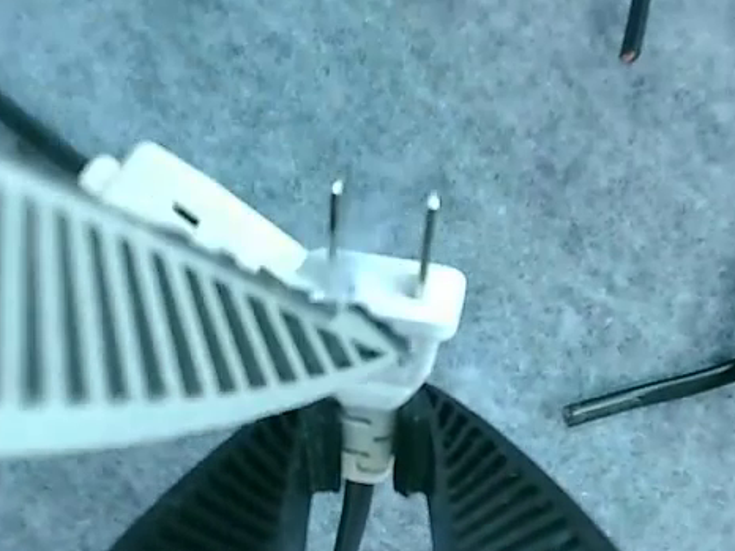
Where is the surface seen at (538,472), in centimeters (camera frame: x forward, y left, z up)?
(9.9, -2.4, -2.8)

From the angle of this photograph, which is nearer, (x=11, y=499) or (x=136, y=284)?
(x=136, y=284)

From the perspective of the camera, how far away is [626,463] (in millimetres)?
166

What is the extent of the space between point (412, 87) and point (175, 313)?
0.385 feet

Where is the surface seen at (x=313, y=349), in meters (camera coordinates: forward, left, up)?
(0.077, 0.006, -0.008)

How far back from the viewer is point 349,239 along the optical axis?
16.7cm

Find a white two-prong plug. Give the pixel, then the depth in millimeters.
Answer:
(382,297), 99 millimeters

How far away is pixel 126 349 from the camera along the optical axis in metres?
0.059

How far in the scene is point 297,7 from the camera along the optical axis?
168 millimetres

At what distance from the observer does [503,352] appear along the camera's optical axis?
0.167 metres

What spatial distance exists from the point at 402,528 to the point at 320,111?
99mm

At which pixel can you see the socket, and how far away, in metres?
(185, 209), 0.148 metres

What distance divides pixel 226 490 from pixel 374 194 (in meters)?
0.087

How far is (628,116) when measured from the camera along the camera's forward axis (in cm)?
16.8

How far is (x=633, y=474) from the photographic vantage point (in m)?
0.166

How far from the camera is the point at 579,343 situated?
167 mm

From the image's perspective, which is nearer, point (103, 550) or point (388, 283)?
point (388, 283)
